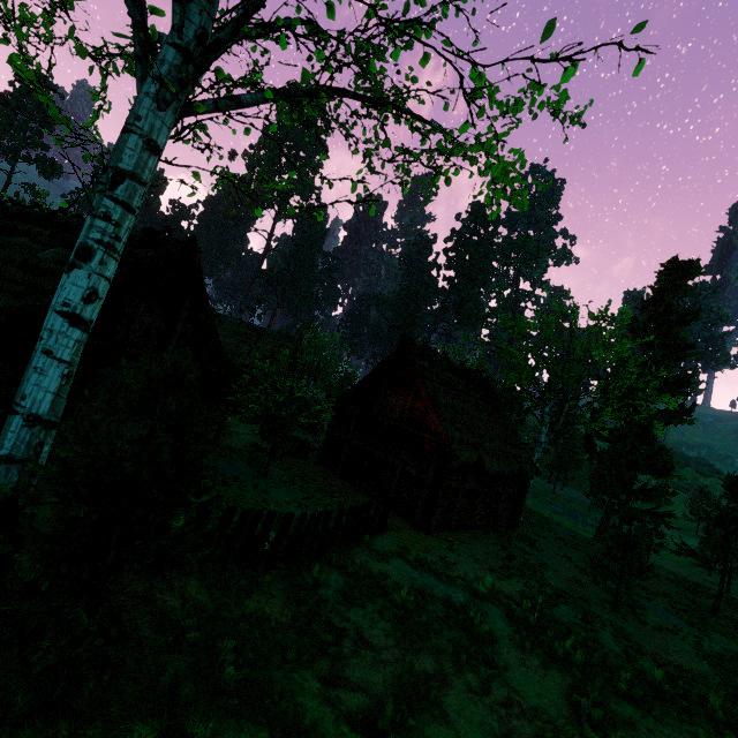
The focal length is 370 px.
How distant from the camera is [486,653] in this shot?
26.1 feet

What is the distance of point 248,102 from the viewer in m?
7.05

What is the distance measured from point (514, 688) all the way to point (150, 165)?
11.3 metres

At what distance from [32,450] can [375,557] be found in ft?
29.4

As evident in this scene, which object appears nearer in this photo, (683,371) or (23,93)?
(683,371)

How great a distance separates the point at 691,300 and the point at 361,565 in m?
93.6

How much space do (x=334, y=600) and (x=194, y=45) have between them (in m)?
10.6

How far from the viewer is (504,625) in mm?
9531

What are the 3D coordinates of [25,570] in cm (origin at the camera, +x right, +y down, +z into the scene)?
(-276, 162, 297)

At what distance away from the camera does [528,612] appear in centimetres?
1007

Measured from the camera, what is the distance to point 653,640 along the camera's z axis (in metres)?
11.5

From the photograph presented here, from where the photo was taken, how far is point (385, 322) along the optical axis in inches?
3061

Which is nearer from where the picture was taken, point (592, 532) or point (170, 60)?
point (170, 60)

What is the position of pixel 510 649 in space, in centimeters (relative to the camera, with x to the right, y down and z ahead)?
(326, 648, 852)

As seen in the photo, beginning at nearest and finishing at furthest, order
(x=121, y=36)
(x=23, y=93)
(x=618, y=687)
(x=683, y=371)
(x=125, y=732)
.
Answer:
(x=125, y=732) < (x=121, y=36) < (x=618, y=687) < (x=683, y=371) < (x=23, y=93)

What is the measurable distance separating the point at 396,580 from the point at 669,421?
92.2 ft

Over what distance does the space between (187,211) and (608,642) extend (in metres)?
79.0

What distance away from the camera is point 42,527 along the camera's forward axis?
6.66 meters

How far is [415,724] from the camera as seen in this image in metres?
5.68

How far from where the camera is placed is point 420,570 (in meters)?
11.2

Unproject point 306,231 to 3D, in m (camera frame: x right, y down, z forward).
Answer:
(-11.78, -25.84, 69.19)

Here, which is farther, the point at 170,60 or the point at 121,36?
the point at 170,60

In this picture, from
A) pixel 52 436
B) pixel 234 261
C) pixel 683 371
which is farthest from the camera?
pixel 234 261
